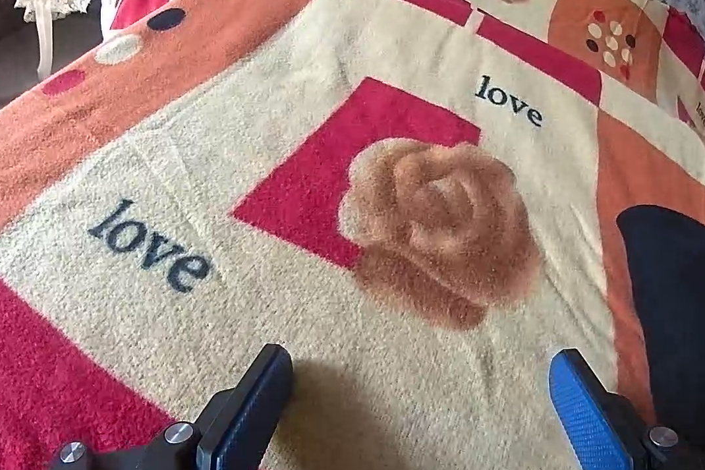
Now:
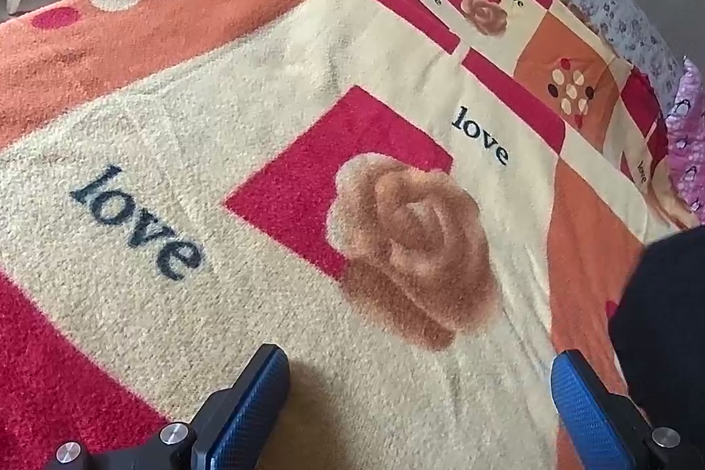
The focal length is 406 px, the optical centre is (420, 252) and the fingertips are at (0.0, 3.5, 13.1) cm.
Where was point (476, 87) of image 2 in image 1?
[496, 53]
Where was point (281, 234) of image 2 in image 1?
[290, 234]
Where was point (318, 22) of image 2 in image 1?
[321, 25]
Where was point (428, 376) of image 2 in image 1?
[454, 358]
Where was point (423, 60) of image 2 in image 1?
[435, 40]
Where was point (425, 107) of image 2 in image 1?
[444, 84]
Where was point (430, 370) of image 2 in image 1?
[457, 351]
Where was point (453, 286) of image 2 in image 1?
[484, 259]
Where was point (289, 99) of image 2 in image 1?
[298, 103]
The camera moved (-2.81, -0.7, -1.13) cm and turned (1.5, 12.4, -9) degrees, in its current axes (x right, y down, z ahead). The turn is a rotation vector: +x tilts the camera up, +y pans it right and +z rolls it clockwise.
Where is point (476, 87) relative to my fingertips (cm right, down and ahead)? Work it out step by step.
In image 1: (496, 53)
Lens distortion: too large to triangulate
Estimated depth ≈ 32.7 cm
Right of the camera ≈ 4.8 cm
Down from the camera ≈ -14.2 cm
From the fingertips = (right, down, depth) − fingertips = (4.8, -14.2, 32.7) − (0.0, 3.5, 13.1) = (4.8, -17.7, 19.6) cm
Would the fingertips close on that exact spot? no
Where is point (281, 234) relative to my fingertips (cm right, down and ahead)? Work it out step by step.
In image 1: (290, 234)
Lens distortion: small
Without the rotation = (290, 234) rotated by (-1.5, -12.4, 9) degrees = (189, 214)
Shift in x = 189 − 281 = -92 px
Pixels from centre = 189 − 420 = -231 px
Depth = (focal length × move right − pixels from centre × move ahead) / shift = (406 × (-2.81) − (-231) × (-1.13)) / (-92) = (-1140.86 − 261.03) / (-92) = -1401.89 / (-92) = 15.2 cm
Right of the camera ≈ -5.5 cm
Down from the camera ≈ -0.7 cm
From the fingertips = (right, down, depth) − fingertips = (-5.5, -0.7, 15.2) − (0.0, 3.5, 13.1) = (-5.5, -4.2, 2.1) cm
Would the fingertips close on that exact spot? no
